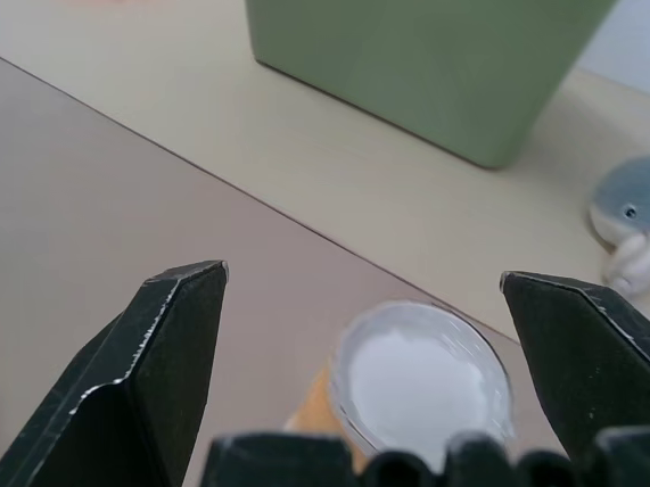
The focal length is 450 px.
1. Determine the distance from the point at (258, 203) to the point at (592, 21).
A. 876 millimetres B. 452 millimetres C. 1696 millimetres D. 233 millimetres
D. 233 millimetres
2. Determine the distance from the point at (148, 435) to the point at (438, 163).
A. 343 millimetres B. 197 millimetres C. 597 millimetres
A. 343 millimetres
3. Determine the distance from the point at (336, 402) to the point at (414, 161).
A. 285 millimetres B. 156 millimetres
A. 285 millimetres
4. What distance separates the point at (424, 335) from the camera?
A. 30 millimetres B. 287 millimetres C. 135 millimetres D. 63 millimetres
C. 135 millimetres
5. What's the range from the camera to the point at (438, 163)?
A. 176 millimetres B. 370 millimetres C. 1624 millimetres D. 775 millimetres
B. 370 millimetres
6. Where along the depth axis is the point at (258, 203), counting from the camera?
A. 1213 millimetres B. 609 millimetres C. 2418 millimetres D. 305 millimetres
D. 305 millimetres
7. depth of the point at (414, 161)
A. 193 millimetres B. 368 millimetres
B. 368 millimetres
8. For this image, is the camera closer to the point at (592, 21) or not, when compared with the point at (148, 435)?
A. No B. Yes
A. No
